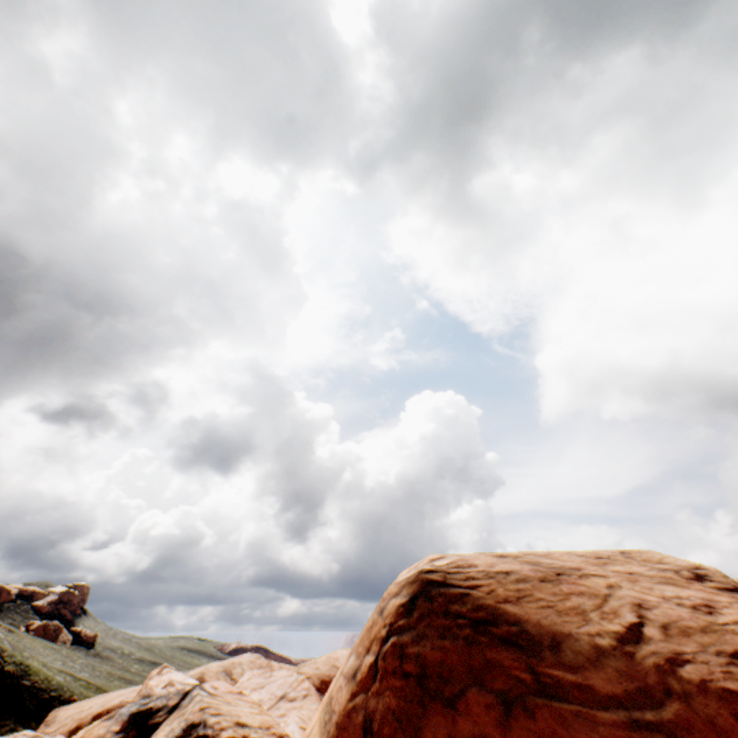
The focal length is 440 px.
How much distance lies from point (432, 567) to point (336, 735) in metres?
3.36

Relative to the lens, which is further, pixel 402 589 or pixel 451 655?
pixel 402 589

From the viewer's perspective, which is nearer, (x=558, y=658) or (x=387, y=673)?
(x=558, y=658)

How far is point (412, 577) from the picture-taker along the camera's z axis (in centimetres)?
892

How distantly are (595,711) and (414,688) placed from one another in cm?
278

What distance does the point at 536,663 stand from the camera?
22.9 ft

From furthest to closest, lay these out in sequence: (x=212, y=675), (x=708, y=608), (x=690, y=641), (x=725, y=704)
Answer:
(x=212, y=675)
(x=708, y=608)
(x=690, y=641)
(x=725, y=704)

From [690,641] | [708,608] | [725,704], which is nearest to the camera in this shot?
[725,704]

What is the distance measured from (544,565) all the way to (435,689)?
449 centimetres

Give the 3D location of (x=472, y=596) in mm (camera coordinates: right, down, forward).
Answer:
(2005, 4463, 8210)

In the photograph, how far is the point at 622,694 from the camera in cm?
647

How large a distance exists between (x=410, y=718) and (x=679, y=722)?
3.98 metres

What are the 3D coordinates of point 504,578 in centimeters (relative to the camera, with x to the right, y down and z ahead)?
(289, 454, 899)

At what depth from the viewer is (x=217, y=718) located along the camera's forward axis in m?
15.9

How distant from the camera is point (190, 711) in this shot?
16.2 m

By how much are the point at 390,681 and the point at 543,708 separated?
2.57m

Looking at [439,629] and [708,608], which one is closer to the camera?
[439,629]

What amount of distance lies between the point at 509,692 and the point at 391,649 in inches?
84.0

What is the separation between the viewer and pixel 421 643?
25.4 ft

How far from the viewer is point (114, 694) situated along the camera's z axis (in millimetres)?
30445

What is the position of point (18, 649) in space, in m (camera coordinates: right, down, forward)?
(-30.24, 25.04, 39.57)

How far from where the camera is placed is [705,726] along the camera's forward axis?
6.01 meters

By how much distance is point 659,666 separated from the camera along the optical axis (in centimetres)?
680
